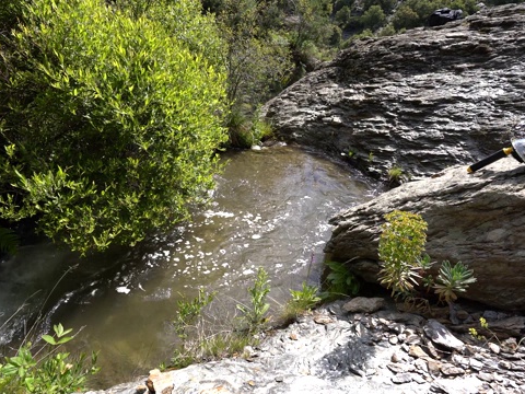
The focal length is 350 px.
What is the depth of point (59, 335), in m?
2.381
